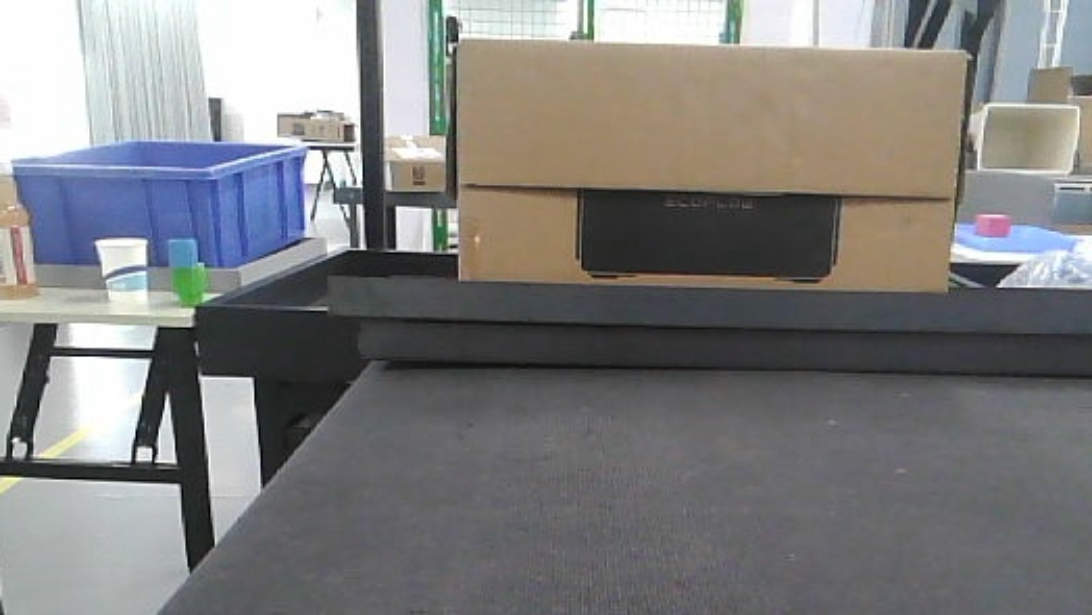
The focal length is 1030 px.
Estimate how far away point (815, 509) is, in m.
0.625
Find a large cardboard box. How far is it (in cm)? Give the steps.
Position in the image: (709, 126)
Edge pixels: (456, 159), (961, 172)
Apparent span = √((961 − 456)² + (172 − 159)²) = 505 px
Actual span ≈ 44.9 cm
Depth = focal length × actual span / apparent span = 1030 × 44.9 / 505 = 91.6 cm
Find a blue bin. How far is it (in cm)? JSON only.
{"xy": [155, 197], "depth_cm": 139.3}
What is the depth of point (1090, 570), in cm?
54.9
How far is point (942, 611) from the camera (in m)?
0.500
